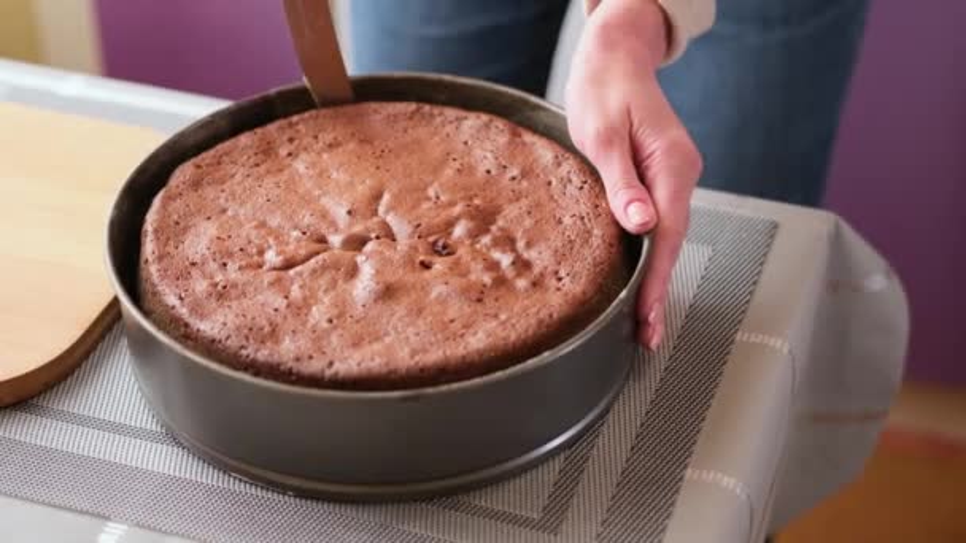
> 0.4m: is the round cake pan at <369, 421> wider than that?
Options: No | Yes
No
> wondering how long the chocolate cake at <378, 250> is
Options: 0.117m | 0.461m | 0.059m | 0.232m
0.232m
